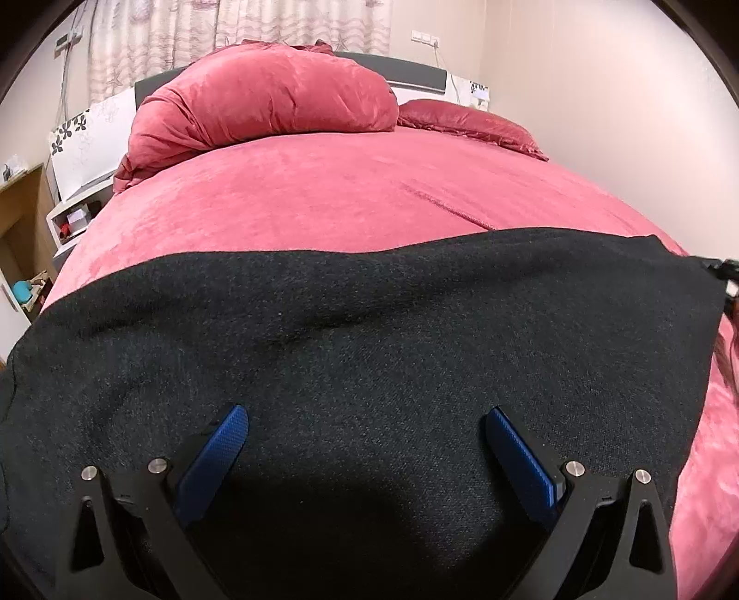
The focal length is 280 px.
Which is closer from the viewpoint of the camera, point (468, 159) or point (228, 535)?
point (228, 535)

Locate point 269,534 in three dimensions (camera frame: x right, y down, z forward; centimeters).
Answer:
(-3.4, 7.4, 7.4)

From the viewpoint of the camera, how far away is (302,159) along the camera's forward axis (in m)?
0.42

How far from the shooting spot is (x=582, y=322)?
0.15 metres

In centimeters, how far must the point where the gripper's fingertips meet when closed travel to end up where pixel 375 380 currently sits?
1.5

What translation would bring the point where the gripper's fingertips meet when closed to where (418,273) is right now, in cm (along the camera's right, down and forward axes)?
(2.7, -6.0, 1.8)

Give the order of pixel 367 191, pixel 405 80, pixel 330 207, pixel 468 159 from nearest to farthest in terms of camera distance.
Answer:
pixel 330 207 < pixel 367 191 < pixel 468 159 < pixel 405 80

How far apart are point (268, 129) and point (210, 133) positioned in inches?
6.26

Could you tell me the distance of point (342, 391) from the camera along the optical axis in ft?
0.38

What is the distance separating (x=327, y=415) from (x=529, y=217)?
1.127 ft

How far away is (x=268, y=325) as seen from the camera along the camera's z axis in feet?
0.42

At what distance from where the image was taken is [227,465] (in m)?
0.08

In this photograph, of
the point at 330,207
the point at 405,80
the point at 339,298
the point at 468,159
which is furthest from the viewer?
the point at 405,80

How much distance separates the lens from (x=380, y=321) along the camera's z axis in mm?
141

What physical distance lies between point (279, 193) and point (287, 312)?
0.766ft

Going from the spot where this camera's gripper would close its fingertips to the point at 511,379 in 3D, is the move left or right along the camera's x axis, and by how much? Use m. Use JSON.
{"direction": "right", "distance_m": 0.068}

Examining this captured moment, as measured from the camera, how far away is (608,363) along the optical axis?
0.415 ft

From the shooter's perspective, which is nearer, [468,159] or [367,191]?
[367,191]

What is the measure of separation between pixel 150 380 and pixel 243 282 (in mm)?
67

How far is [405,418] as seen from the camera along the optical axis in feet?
0.36

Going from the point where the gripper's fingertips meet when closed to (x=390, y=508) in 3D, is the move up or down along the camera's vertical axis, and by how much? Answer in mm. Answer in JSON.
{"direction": "down", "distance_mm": 30}

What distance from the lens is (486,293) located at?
0.16m

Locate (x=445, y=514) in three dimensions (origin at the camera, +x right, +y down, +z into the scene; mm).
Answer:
(27, 68, 81)

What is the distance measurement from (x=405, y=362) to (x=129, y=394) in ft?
0.44

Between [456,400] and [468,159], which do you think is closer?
[456,400]

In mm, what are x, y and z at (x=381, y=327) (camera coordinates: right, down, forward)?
(6, 3, 139)

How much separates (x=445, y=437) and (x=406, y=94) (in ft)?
6.55
